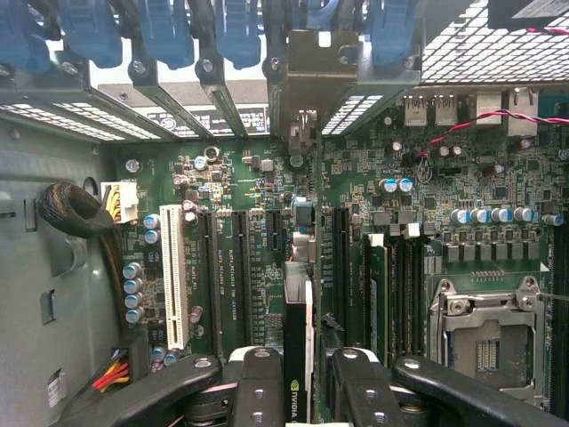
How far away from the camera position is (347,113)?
0.147 meters

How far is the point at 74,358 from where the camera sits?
0.176m

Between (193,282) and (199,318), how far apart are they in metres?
0.023

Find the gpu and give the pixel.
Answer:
(297,302)

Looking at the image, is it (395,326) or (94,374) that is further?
(395,326)

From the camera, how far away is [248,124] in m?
0.203

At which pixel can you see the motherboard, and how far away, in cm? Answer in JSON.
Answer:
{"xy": [428, 178], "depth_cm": 21.7}

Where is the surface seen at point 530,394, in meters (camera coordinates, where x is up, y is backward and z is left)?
(-0.116, -0.227, -0.162)

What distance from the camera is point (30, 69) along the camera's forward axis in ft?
0.325

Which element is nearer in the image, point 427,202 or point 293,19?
point 293,19

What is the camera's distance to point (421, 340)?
0.729 feet

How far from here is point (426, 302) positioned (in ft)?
0.728

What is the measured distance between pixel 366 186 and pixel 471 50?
9.7 cm

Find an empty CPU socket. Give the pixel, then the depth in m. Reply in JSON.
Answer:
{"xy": [484, 342], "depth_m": 0.224}

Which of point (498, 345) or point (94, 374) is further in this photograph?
point (498, 345)

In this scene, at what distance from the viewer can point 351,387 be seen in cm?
8.6

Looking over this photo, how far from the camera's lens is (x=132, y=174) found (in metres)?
0.213

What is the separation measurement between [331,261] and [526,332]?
0.449 feet

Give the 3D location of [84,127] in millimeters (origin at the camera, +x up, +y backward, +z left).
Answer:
(41, -158, 91)

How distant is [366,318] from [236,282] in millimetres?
84
